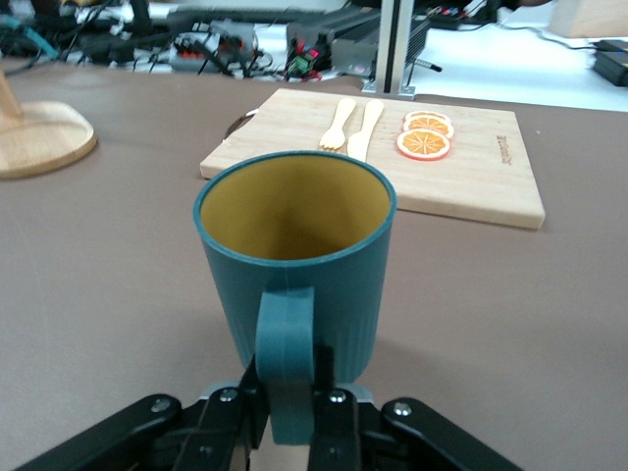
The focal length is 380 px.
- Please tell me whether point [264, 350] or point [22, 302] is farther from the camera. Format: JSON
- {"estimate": "point [22, 302]"}
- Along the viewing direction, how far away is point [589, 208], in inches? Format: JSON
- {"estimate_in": 14}
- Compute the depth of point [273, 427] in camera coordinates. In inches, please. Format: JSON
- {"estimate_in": 5}
